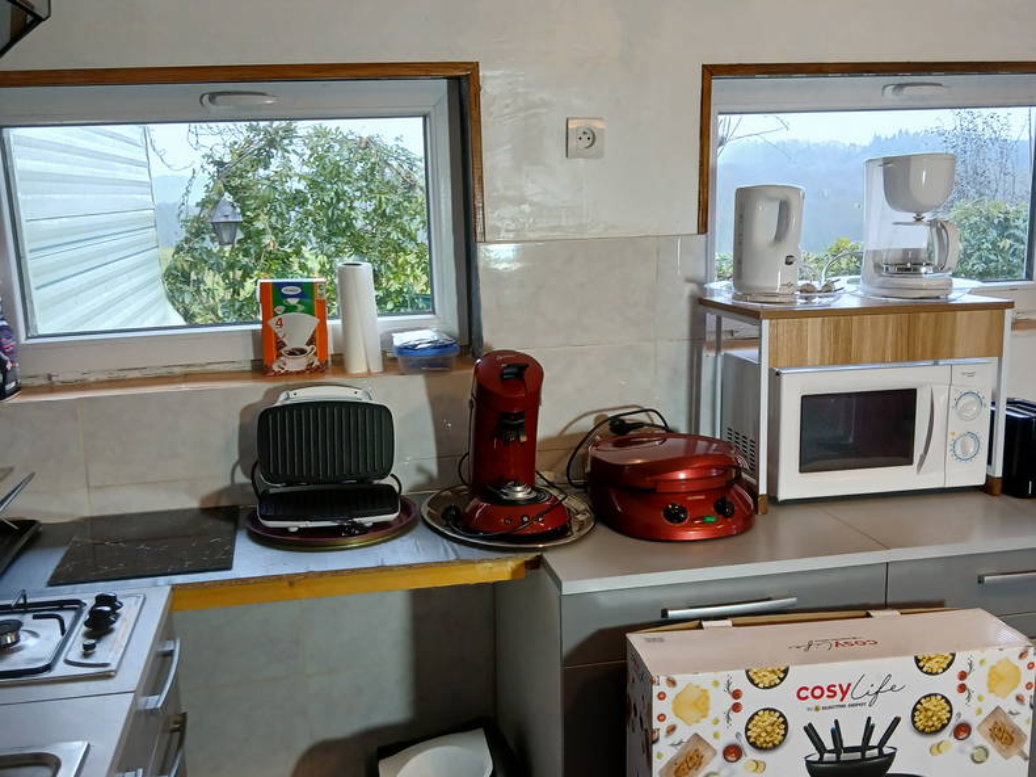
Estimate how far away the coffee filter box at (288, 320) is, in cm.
176.3
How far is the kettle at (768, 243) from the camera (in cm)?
161.8
